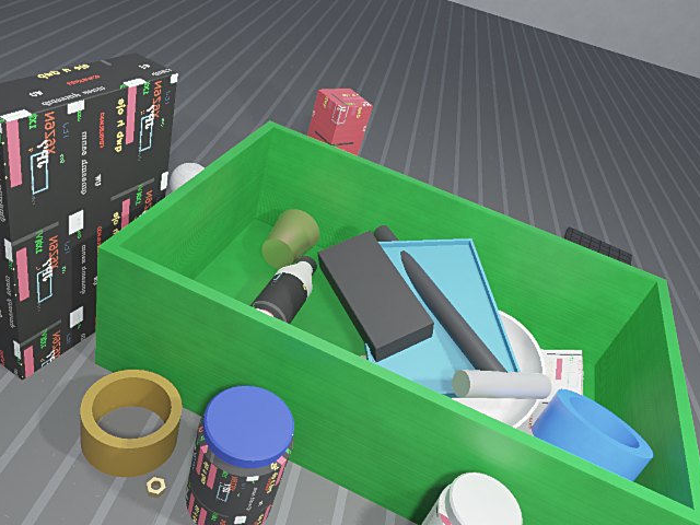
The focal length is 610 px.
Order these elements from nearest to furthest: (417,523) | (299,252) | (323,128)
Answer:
(417,523) < (299,252) < (323,128)

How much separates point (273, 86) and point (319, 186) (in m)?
0.63

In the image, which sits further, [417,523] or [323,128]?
[323,128]

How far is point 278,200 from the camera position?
0.96 meters

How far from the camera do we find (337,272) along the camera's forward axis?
27.94 inches

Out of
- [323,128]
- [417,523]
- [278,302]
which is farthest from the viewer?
[323,128]

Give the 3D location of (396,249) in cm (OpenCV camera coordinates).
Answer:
(6.0, -1.6, 79.4)

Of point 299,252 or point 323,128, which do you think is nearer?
point 299,252

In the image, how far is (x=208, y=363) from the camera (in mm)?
618

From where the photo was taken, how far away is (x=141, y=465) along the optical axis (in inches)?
22.95

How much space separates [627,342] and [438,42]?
1590mm

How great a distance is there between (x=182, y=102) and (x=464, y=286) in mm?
797

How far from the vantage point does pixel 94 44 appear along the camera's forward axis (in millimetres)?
1382

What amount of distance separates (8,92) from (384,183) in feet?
1.68

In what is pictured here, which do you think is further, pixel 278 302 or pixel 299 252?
pixel 299 252

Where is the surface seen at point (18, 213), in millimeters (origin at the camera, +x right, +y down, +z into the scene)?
(-293, -43, 521)

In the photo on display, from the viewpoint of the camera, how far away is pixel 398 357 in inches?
26.77

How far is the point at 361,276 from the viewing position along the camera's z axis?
70.5cm

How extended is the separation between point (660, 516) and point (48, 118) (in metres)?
0.62

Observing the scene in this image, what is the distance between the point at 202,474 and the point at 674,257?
3.696 feet

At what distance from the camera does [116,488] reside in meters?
0.58

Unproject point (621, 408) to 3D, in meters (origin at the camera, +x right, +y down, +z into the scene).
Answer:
(0.334, 0.180, 0.763)

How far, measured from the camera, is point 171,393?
62.1 centimetres
